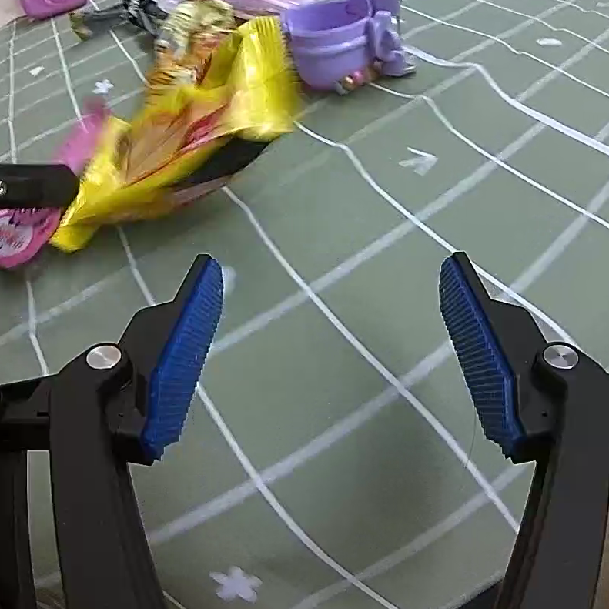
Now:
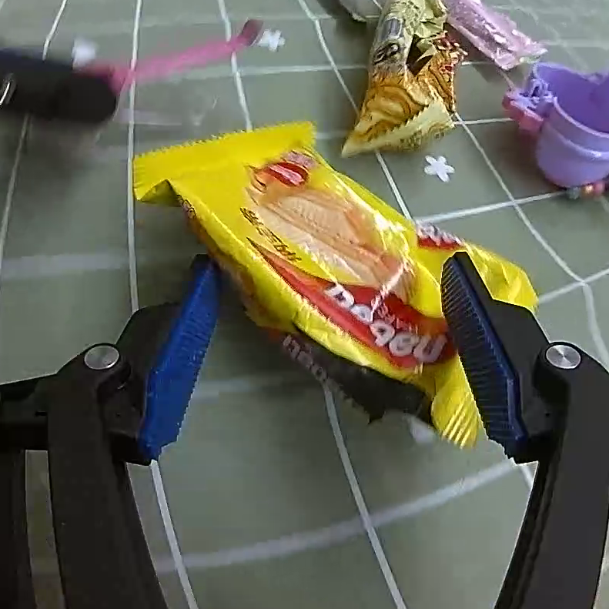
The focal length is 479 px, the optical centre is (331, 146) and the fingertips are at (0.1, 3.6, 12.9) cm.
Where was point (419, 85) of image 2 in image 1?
[182, 66]
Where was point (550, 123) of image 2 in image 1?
[294, 45]
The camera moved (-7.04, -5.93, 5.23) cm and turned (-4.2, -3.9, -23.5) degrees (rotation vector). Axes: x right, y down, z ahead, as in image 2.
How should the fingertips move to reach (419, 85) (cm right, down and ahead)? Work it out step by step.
Same point in image 1: (182, 66)
Lens distortion: small
Without the rotation = (182, 66) rotated by (4.2, 3.9, 23.5) degrees = (265, -15)
Disparity in x = 265 − 419 = -154 px
Pixels from centre = 265 − 331 = -66 px
Depth = (focal length × move right − pixels from centre × move ahead) / disparity = (479 × (-7.04) − (-66) × 5.23) / (-154) = (-3372.16 − (-345.18)) / (-154) = -3026.98 / (-154) = 19.7 cm
Right of the camera = (x − centre x) × depth / focal length = (419 − 331) × 19.7 / 479 = 3.6 cm
Down from the camera = (y − centre y) × depth / focal length = (85 − 146) × 19.7 / 479 = -2.5 cm
From the fingertips = (right, down, depth) − fingertips = (3.6, -2.5, 19.7) − (0.1, 3.6, 12.9) = (3.5, -6.1, 6.8) cm
Would closing now pinch that exact spot? no
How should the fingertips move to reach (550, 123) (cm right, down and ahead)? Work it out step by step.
Same point in image 1: (294, 45)
Lens distortion: too large to triangulate
Depth ≈ 18.5 cm
Right of the camera ≈ 9.2 cm
Down from the camera ≈ -1.0 cm
From the fingertips = (right, down, depth) − fingertips = (9.2, -1.0, 18.5) − (0.1, 3.6, 12.9) = (9.1, -4.6, 5.6) cm
Would closing now pinch that exact spot? no
